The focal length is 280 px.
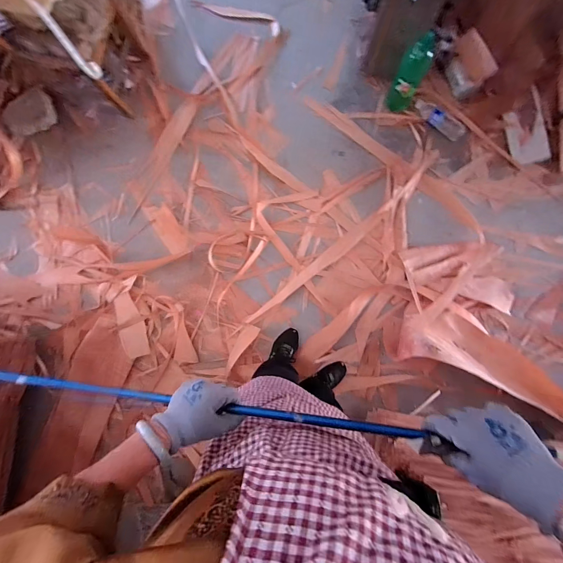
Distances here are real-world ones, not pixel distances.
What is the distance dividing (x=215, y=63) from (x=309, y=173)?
25.44 inches

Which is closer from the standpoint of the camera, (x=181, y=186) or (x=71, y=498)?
(x=71, y=498)

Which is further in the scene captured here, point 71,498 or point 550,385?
point 550,385

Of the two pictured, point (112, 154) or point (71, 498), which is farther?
point (112, 154)

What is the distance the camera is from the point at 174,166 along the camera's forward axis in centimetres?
123.0

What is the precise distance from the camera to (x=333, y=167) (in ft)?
3.963

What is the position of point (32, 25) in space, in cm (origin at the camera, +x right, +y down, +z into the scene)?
(-74.9, -76.9, 83.6)

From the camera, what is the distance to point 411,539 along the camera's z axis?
0.654 ft

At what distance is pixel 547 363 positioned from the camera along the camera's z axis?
1.118 metres

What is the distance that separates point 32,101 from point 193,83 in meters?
0.712

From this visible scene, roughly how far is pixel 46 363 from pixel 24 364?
0.170 metres

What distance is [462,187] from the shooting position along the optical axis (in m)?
1.206

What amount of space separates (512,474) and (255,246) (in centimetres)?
104.1

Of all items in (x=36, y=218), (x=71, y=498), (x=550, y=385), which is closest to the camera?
(x=71, y=498)

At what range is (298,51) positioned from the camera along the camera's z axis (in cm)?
121.6

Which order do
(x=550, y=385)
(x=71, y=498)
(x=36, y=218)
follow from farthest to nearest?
(x=36, y=218) > (x=550, y=385) > (x=71, y=498)

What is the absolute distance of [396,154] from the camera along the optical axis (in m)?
1.207

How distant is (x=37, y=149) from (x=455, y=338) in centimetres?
199.4

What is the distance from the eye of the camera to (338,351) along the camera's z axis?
1.173m

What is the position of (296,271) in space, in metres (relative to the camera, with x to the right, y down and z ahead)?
(0.065, -0.043, 1.200)

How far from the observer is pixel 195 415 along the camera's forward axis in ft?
1.250

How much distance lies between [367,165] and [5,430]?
175.7cm

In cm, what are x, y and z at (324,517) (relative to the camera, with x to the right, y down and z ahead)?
(3.1, 17.0, 20.0)
